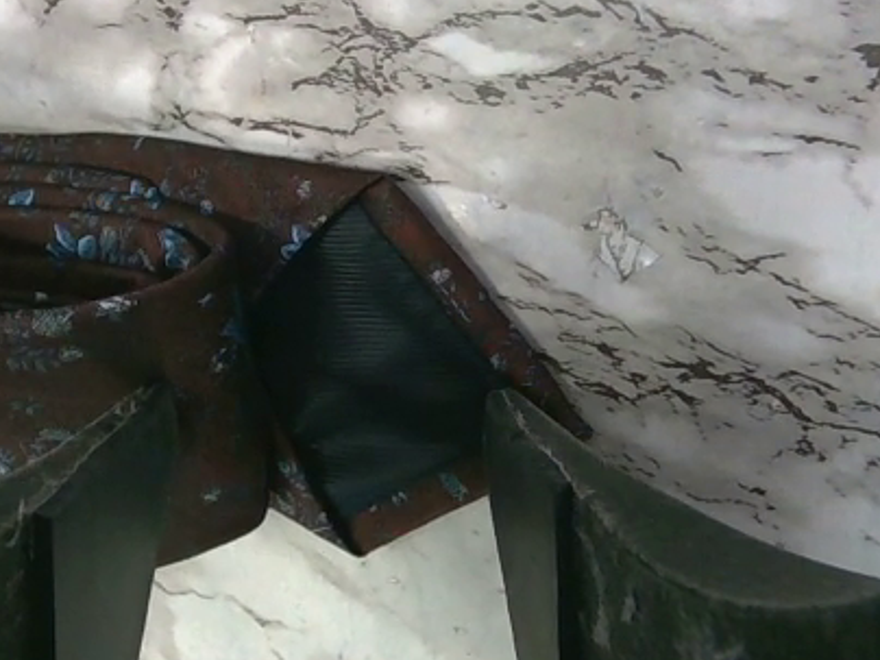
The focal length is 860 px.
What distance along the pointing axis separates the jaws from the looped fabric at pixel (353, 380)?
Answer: 1 centimetre
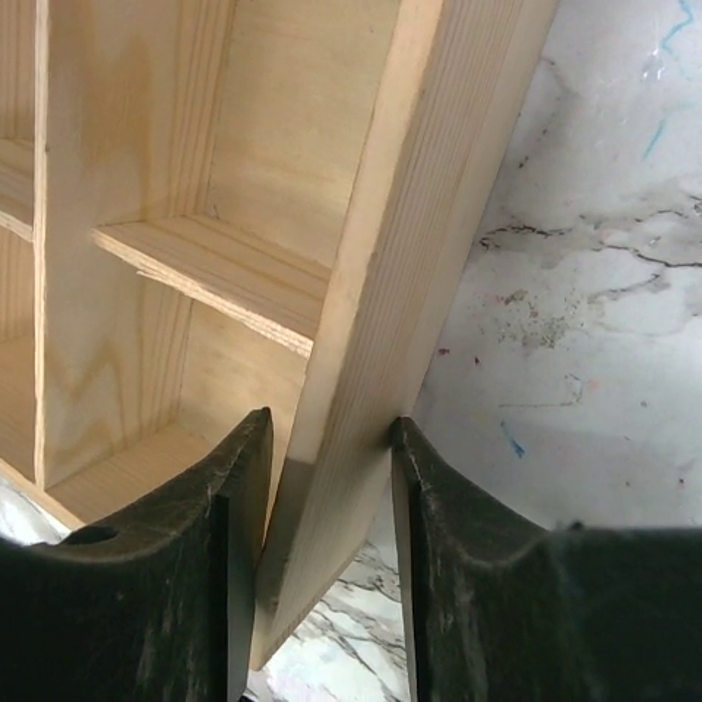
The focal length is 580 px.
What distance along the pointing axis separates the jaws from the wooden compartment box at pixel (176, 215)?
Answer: 5 centimetres
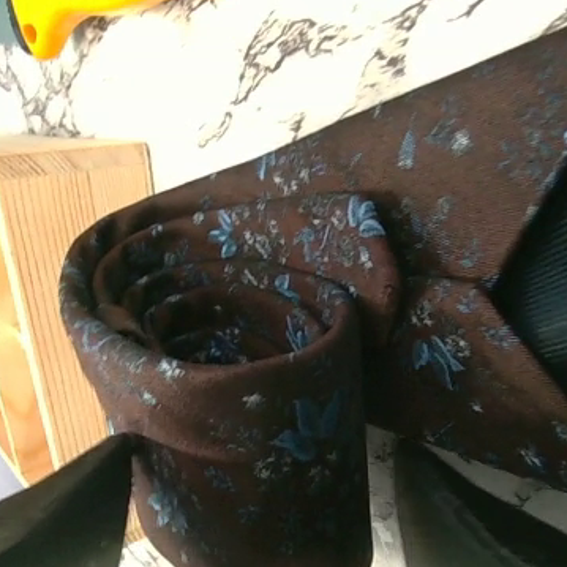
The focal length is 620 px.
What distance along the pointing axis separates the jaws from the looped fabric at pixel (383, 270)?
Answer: 1 centimetre
